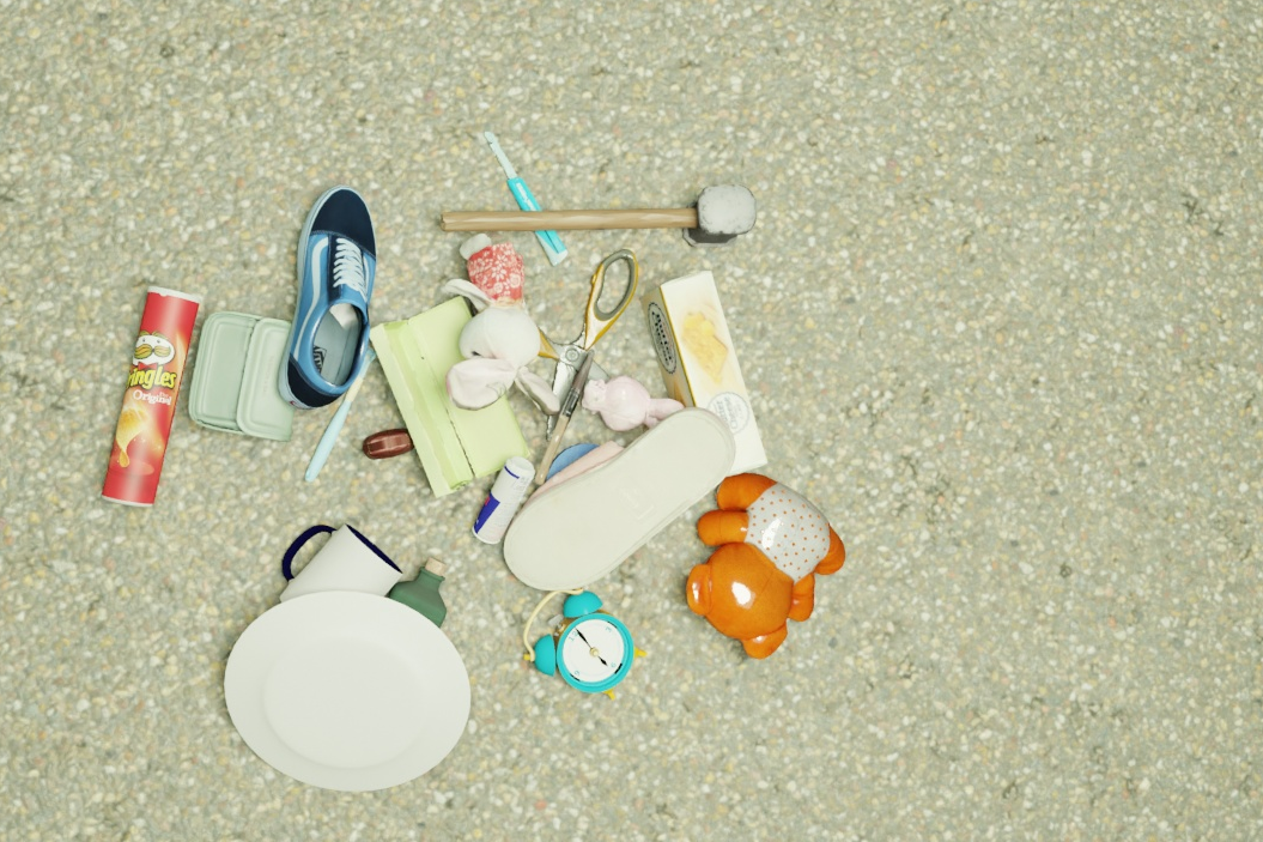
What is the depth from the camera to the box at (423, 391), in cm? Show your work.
Opposite edges: (416, 315), (483, 477)
True size parallel to the image plane: about 18.2 cm
Size in the image = sqrt((483 - 416)^2 + (477 - 315)^2) = 175 px
Focal length: about 1100 px
Depth = focal length * true size / size in the image = 1100 * 18.2 / 175 = 114.4 cm
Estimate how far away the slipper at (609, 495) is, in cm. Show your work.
Opposite edges: (515, 576), (717, 416)
True size parallel to the image plane: about 26.3 cm
Size in the image = sqrt((717 - 515)^2 + (576 - 416)^2) = 258 px
Depth = focal length * true size / size in the image = 1100 * 26.3 / 258 = 112.1 cm
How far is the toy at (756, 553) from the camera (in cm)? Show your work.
Opposite edges: (802, 495), (716, 630)
True size parallel to the image plane: about 17.0 cm
Size in the image = sqrt((802 - 716)^2 + (630 - 495)^2) = 160 px
Depth = focal length * true size / size in the image = 1100 * 17.0 / 160 = 116.9 cm
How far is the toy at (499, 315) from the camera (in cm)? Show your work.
Opposite edges: (478, 234), (484, 408)
True size parallel to the image plane: about 17.6 cm
Size in the image = sqrt((484 - 478)^2 + (408 - 234)^2) = 174 px
Depth = focal length * true size / size in the image = 1100 * 17.6 / 174 = 111.3 cm
